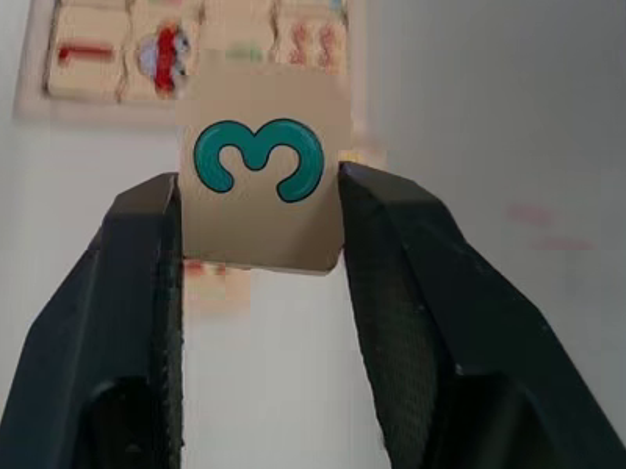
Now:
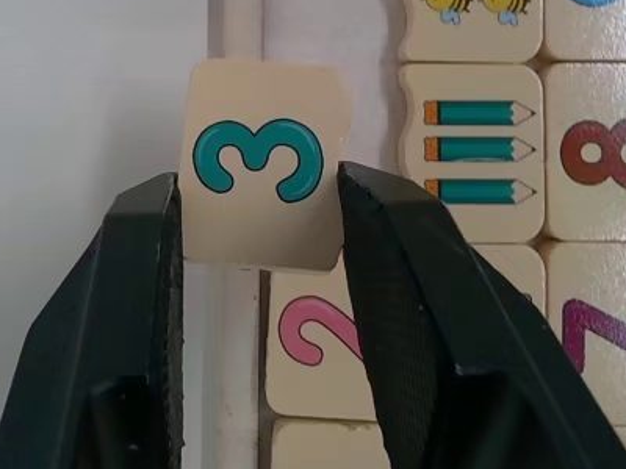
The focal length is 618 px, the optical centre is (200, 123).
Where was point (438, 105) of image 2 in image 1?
out of view
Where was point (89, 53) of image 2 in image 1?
out of view
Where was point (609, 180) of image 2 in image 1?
out of view
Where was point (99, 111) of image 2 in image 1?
out of view
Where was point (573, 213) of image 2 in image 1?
out of view
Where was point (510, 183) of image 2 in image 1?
out of view
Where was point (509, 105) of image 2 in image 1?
out of view
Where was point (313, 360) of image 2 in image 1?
out of view
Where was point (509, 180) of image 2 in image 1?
out of view
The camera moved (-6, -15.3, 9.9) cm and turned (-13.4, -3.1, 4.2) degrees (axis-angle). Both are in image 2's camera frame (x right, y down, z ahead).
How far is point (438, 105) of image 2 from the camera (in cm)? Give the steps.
In image 1: out of view, so can't triangulate
Estimated depth ≈ 12.2 cm
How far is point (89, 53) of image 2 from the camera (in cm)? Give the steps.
In image 1: out of view, so can't triangulate
Estimated depth ≈ 13.0 cm
